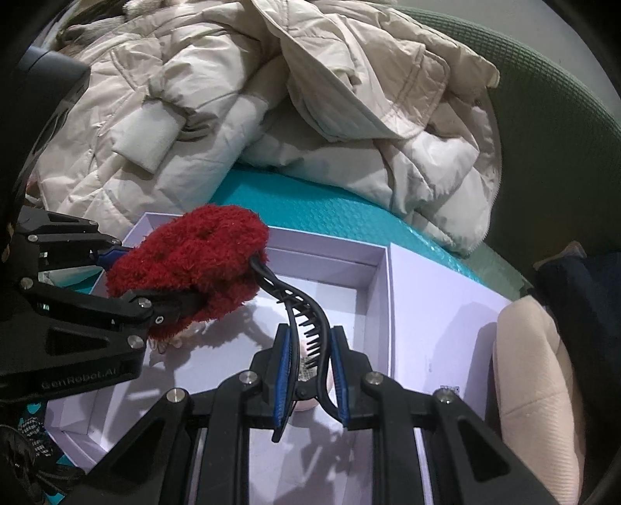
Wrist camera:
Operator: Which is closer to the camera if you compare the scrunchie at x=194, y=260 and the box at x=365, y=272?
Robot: The scrunchie.
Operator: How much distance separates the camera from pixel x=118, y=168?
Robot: 17.9 cm.
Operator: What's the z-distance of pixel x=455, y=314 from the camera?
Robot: 15.4 cm.
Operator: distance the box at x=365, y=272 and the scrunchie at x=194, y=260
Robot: 13.7 cm.
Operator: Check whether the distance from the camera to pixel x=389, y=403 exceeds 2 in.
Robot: Yes.
